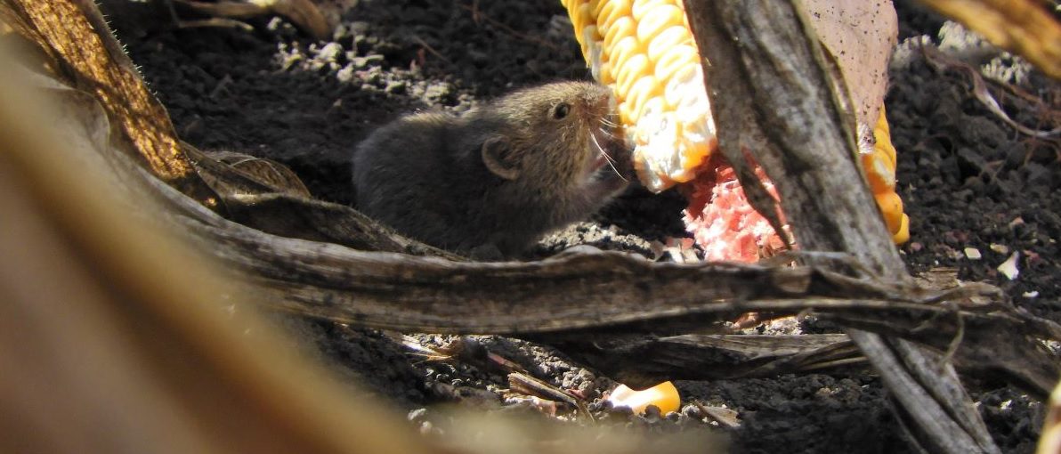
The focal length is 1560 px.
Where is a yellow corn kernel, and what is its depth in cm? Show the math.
Pixel: (647, 398)
Edges: (608, 398), (680, 398)
Span in pixels = 680 − 608 = 72 px
True span ≈ 1.2 cm
Depth = focal length × true span / span in pixels = 1560 × 1.2 / 72 = 26.0 cm
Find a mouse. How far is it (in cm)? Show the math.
Pixel: (495, 169)
Edges: (354, 197), (626, 145)
Span in pixels = √((626 − 354)² + (197 − 145)²) = 277 px
True span ≈ 6.3 cm
Depth = focal length × true span / span in pixels = 1560 × 6.3 / 277 = 35.5 cm
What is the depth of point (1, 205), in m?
0.157
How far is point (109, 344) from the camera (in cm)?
15.7
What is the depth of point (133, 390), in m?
0.157
